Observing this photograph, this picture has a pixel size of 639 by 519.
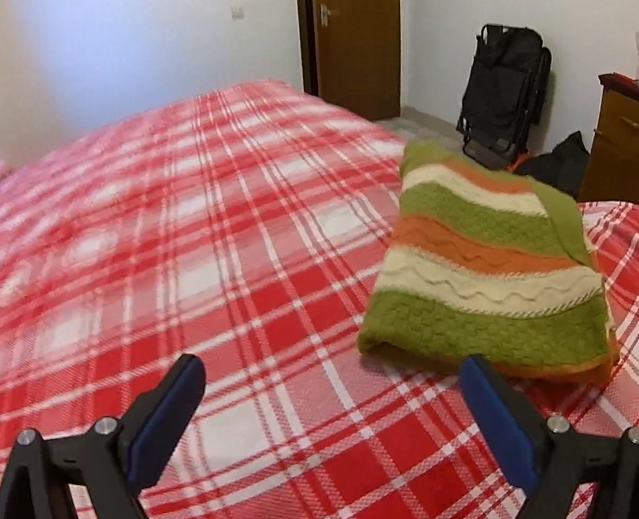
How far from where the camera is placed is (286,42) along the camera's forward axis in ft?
6.500

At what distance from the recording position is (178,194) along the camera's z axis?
1.512 ft

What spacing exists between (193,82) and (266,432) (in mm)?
2318

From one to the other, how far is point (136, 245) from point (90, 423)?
0.783 ft

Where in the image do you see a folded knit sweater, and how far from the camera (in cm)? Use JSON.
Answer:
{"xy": [486, 276], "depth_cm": 23.6}

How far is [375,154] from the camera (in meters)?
0.495

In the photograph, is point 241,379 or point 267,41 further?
point 267,41

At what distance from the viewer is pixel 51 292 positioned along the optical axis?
308 mm

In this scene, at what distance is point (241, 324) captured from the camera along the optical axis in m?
0.262

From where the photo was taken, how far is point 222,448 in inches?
7.12

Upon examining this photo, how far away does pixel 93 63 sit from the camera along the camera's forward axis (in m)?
1.465

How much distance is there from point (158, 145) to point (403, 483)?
2.633 feet

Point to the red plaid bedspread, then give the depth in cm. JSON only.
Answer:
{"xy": [170, 276], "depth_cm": 31.4}

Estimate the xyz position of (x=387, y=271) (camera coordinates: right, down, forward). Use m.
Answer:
(0.050, 0.009, 0.235)

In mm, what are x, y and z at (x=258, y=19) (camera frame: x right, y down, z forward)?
(-441, -1683, 1791)

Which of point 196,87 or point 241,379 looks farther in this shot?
point 196,87

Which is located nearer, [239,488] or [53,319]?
[239,488]

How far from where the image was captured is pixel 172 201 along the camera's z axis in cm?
44.5

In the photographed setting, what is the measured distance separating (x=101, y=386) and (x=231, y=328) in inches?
5.11
